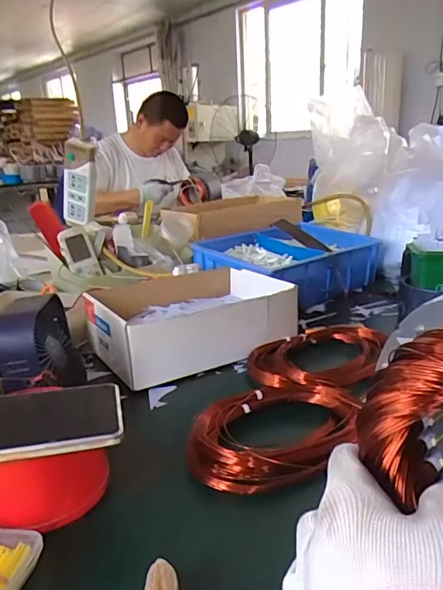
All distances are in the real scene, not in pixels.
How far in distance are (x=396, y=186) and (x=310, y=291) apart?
29.3cm

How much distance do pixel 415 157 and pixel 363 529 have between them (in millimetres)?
972

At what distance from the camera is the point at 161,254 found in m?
0.830

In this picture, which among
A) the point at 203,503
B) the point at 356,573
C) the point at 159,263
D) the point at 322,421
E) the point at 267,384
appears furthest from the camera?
the point at 159,263

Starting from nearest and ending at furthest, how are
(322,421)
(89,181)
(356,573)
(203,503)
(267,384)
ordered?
(356,573)
(203,503)
(322,421)
(267,384)
(89,181)

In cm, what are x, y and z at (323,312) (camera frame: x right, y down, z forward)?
(16.8, 2.9, 77.7)

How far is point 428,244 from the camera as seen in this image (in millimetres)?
636

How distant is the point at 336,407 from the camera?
45.0cm

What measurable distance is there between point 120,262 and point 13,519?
524 mm

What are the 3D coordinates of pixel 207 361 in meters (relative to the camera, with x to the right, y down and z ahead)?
(-0.017, 0.081, 0.575)

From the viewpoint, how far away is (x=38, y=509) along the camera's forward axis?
33.5 centimetres

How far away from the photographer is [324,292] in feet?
2.602

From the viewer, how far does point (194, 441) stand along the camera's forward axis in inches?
16.03

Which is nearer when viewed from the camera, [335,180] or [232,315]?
[232,315]

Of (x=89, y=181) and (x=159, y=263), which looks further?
(x=89, y=181)

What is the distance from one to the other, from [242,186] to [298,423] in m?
1.296

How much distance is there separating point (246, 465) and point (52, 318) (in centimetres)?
28.0

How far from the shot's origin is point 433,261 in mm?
580

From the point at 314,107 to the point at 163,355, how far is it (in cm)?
88.2

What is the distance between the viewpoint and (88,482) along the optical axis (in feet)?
1.164

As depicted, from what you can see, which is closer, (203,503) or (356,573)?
(356,573)

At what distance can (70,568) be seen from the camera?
309 mm

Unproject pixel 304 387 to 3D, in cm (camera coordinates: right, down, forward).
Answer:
(8.7, 9.6, 48.8)
